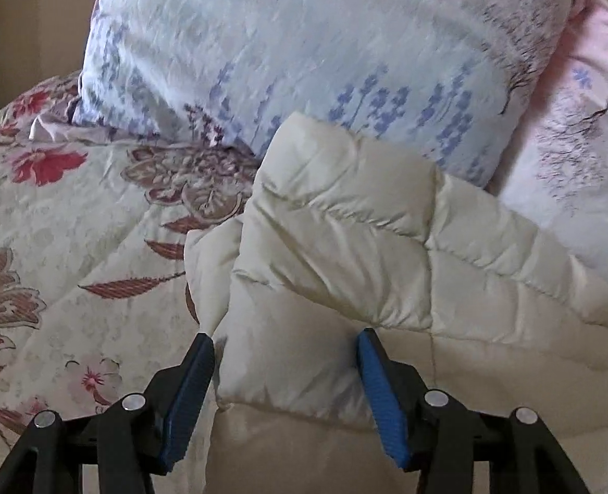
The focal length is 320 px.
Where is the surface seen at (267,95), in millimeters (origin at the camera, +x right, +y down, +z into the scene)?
(-24, -105, 202)

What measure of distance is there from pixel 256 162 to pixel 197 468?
21.2 centimetres

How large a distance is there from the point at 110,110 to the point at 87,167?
0.171 ft

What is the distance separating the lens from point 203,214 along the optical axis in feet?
0.665

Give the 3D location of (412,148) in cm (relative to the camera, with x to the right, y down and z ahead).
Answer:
(8.3, -7.4, 22.4)

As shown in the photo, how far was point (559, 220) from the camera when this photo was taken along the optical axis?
0.805 feet

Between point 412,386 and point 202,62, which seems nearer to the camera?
point 412,386

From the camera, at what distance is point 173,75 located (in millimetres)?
190

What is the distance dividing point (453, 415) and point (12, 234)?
244 mm

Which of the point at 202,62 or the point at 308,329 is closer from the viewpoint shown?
the point at 308,329

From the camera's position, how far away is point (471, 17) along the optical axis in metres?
0.158

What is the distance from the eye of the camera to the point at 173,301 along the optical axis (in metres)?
0.164

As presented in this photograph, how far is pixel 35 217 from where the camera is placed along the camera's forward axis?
0.514 ft

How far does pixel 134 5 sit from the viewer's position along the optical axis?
15.4 cm

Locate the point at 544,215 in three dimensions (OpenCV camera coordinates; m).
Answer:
(0.238, -0.033, 0.249)

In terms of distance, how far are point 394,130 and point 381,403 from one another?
0.624 ft

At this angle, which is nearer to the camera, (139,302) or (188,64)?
(139,302)

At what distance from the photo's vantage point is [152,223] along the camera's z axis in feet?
0.612

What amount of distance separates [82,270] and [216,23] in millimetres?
178

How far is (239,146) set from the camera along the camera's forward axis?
9.19 inches

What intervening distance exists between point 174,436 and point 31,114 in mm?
315

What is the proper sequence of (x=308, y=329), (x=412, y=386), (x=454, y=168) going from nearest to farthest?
1. (x=412, y=386)
2. (x=308, y=329)
3. (x=454, y=168)

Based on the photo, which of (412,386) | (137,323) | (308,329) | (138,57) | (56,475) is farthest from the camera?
(138,57)
